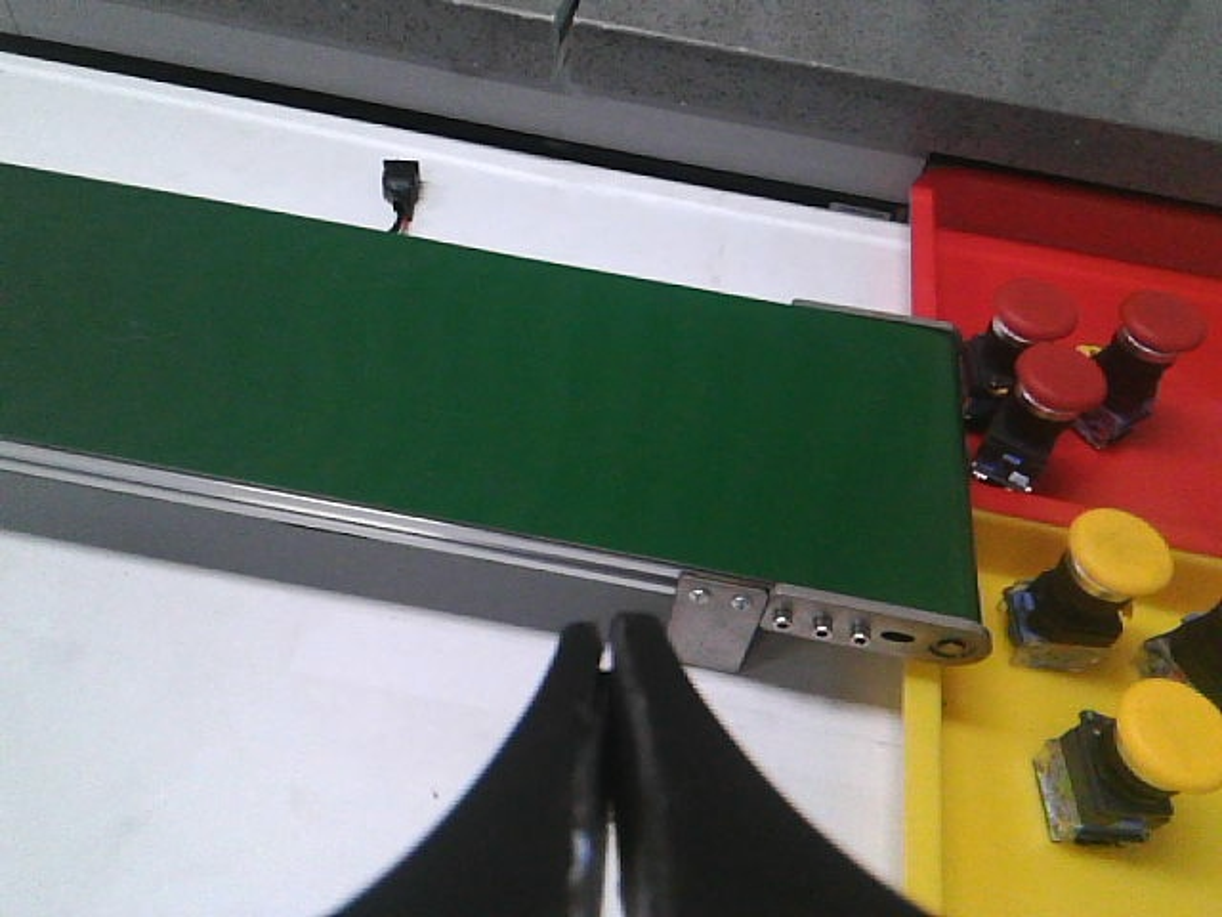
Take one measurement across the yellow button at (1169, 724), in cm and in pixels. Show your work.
Actual span ≈ 3.5 cm
Edge pixels: (1169, 681), (1169, 789)
Span in pixels = 789 − 681 = 108 px
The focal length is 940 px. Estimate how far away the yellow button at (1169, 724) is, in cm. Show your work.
Depth = focal length × actual span / span in pixels = 940 × 3.5 / 108 = 30.5 cm
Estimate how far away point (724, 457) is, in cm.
37.6
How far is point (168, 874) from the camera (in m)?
0.33
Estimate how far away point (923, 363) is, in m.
0.41
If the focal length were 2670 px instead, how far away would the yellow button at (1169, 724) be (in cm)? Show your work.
Depth = focal length × actual span / span in pixels = 2670 × 3.5 / 108 = 86.5 cm
